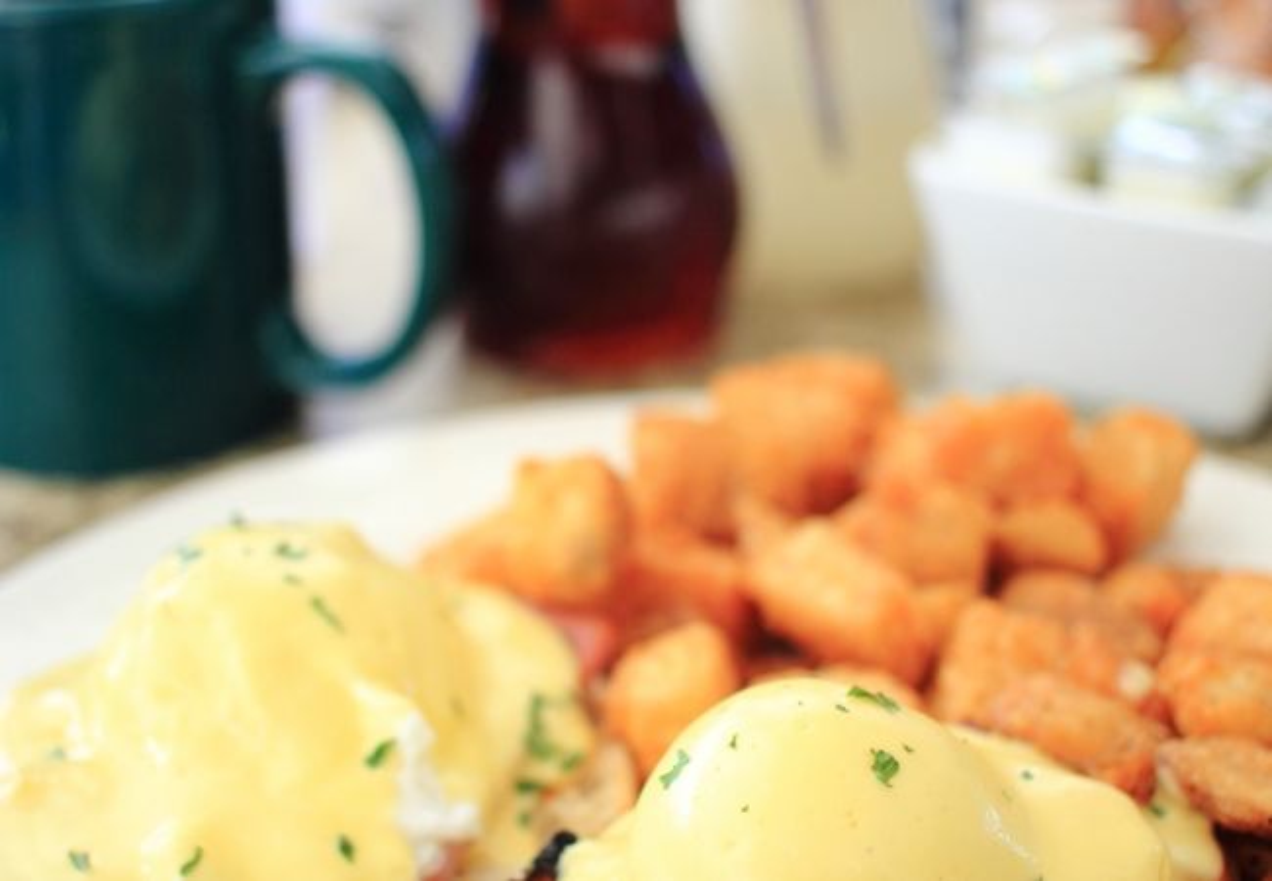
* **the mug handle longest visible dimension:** 7.0 cm.
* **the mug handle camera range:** 52.4 cm.
